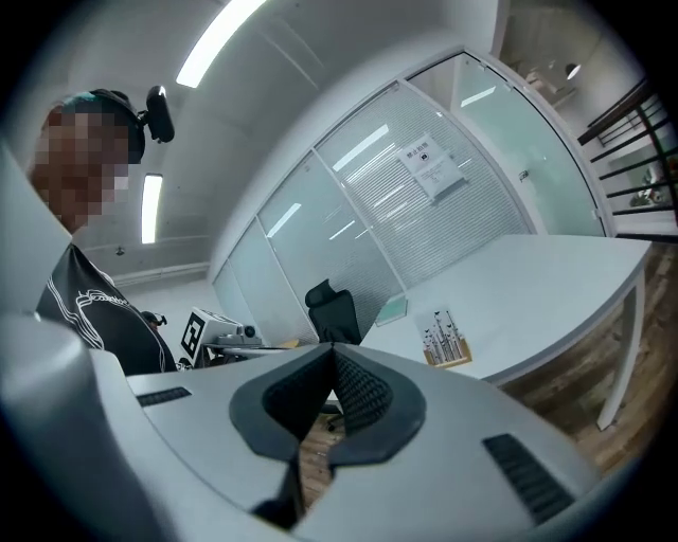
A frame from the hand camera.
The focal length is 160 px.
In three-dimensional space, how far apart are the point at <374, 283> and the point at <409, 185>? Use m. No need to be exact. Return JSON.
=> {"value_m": 0.8}
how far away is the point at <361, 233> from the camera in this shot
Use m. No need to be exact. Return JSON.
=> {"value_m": 1.3}
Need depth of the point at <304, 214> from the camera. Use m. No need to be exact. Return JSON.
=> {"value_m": 1.6}
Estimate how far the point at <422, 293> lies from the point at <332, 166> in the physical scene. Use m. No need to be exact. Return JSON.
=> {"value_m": 1.3}
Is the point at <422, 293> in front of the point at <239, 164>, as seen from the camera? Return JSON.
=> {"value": true}
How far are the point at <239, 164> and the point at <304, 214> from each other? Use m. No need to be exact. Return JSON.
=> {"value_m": 1.6}
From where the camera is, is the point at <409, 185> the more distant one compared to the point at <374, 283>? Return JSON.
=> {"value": false}
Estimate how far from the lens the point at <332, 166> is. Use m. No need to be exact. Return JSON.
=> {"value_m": 1.4}
